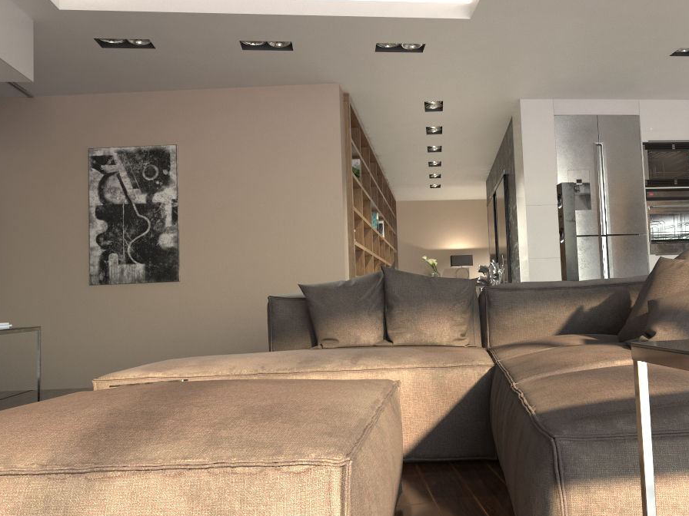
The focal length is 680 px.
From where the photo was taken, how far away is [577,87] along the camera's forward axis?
597 cm

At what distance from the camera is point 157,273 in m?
5.95

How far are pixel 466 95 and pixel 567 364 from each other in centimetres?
467

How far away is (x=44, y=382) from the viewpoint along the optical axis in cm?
607

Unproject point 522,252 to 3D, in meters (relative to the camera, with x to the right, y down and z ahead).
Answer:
(1.77, -0.06, 6.59)

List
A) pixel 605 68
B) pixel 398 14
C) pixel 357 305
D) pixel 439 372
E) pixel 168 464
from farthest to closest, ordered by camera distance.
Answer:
pixel 605 68, pixel 398 14, pixel 357 305, pixel 439 372, pixel 168 464

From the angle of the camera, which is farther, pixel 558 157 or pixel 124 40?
pixel 558 157

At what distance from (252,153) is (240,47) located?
3.55 ft

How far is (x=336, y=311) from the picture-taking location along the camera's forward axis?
3158 mm

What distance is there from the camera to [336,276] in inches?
227

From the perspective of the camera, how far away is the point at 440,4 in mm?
4473

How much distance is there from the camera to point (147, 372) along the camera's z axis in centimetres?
276

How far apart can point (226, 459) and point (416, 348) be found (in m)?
1.77

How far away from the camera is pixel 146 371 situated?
279 centimetres

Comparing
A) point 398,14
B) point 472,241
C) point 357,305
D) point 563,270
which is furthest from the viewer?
point 472,241

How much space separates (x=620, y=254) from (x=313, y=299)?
4.11 meters

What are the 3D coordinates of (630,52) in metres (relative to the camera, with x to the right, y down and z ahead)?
(2.25, -1.62, 5.07)

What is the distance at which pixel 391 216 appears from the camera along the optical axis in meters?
11.6

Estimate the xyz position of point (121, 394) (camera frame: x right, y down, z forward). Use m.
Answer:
(-0.52, 0.32, 1.68)

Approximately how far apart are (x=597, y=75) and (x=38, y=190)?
16.1ft

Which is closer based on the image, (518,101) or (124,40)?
(124,40)

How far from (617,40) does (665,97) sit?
184cm

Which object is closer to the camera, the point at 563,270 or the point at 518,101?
the point at 563,270
